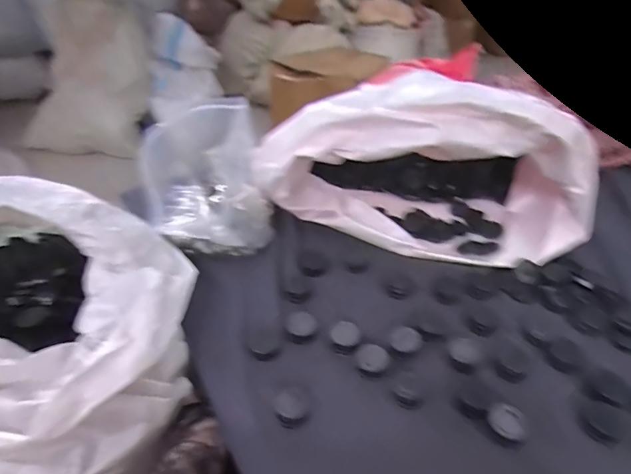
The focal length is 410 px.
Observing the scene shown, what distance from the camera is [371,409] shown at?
404mm

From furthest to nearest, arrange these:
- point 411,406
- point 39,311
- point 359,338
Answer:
point 39,311, point 359,338, point 411,406

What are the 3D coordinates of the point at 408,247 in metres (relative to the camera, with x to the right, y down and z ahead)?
(0.131, 0.015, 0.584)

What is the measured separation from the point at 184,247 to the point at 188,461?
27.3 centimetres

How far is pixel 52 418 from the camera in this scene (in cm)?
35.2

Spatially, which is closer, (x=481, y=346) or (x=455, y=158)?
(x=481, y=346)

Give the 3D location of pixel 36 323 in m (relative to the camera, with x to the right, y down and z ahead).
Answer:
(-0.332, 0.103, 0.492)

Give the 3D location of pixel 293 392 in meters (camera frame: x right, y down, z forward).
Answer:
(-0.022, 0.155, 0.411)

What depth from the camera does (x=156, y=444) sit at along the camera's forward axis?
0.450m

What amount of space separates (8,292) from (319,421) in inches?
17.51

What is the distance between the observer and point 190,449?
42.4 centimetres

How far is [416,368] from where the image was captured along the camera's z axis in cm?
43.8

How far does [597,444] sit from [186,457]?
0.395m

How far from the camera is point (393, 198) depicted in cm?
70.6

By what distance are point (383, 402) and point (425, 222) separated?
30.8 cm

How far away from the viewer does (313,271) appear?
1.842ft

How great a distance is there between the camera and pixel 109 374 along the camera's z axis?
0.382 metres

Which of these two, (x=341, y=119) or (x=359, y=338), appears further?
(x=341, y=119)

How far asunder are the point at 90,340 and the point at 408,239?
41.5cm

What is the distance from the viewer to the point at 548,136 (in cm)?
48.5

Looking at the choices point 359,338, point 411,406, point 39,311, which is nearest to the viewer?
point 411,406

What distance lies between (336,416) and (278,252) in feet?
0.836

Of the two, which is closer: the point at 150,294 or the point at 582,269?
the point at 150,294
